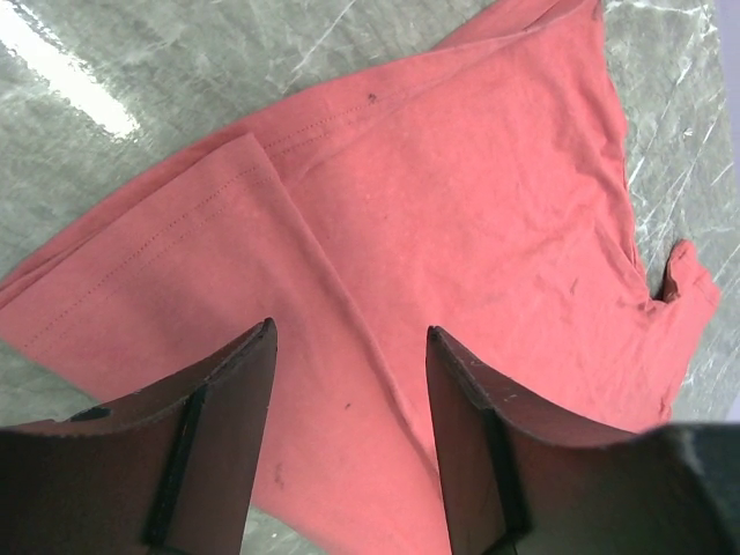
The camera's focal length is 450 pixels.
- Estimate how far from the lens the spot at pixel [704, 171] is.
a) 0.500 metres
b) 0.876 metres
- a) 0.500 metres
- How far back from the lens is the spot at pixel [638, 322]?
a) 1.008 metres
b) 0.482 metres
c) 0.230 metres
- b) 0.482 metres
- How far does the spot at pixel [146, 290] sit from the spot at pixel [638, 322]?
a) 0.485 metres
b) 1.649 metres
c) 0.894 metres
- a) 0.485 metres
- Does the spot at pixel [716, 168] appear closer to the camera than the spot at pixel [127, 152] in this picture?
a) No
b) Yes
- a) No
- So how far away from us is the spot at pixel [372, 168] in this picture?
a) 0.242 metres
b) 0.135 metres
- a) 0.242 metres
